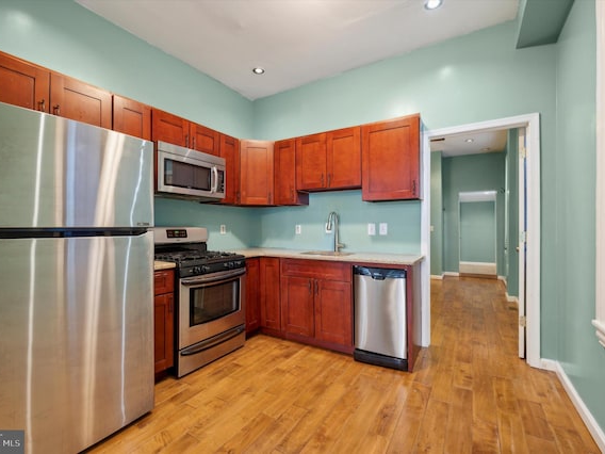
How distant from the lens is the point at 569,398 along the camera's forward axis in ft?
7.00

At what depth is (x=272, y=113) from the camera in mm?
4100

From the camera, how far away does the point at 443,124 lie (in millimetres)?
2982

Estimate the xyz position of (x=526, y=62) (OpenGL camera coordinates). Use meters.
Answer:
(1.97, 1.45, -2.65)

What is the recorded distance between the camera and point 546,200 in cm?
256

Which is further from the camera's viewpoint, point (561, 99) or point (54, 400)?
point (561, 99)

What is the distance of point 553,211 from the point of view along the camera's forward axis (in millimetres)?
2536

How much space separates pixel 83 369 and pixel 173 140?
1.97 metres

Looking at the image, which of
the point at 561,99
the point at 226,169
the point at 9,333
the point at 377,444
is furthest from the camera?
the point at 226,169

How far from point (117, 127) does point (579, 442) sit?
3671 millimetres

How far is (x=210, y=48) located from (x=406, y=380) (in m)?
3.62

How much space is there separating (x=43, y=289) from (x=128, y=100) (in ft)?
5.48

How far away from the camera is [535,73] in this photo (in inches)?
103

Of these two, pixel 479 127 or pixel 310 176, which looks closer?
pixel 479 127

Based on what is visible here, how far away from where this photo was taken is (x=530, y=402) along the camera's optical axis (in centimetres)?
208

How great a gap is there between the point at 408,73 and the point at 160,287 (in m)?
3.20

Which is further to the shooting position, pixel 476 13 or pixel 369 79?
pixel 369 79

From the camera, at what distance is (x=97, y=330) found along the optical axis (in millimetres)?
1571

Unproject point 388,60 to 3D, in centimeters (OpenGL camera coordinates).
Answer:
(94, 183, -325)

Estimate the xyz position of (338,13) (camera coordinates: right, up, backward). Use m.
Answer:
(0.30, 1.85, -2.54)

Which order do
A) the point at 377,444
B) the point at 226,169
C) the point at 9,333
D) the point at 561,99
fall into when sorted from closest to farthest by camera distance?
the point at 9,333 → the point at 377,444 → the point at 561,99 → the point at 226,169

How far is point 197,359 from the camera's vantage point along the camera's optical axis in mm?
2459

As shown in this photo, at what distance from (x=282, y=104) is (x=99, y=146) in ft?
9.33
